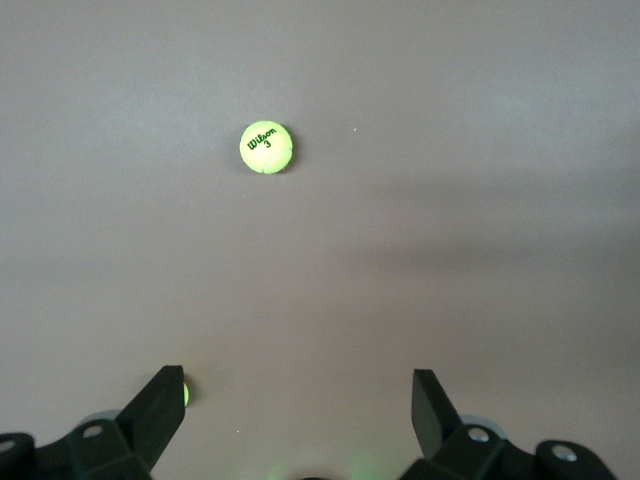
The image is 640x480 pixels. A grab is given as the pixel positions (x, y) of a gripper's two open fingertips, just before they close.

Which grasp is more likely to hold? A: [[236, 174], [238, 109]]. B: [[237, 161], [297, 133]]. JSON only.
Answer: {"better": "B", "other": "slips"}

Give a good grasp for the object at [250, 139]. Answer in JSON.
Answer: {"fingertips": [[265, 180], [269, 113]]}

